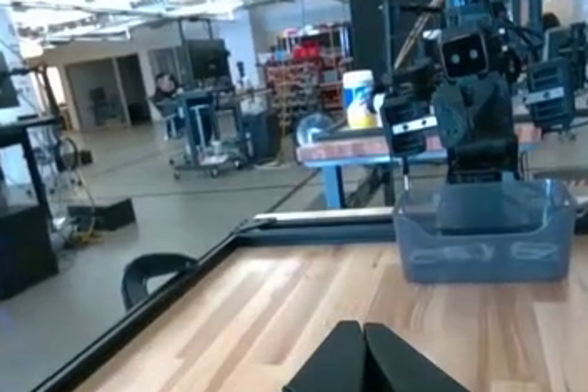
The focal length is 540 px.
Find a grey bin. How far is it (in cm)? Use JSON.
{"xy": [462, 239], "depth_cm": 59.6}
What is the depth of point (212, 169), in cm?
522.7
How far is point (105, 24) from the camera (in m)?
4.88
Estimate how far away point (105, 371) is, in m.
0.52
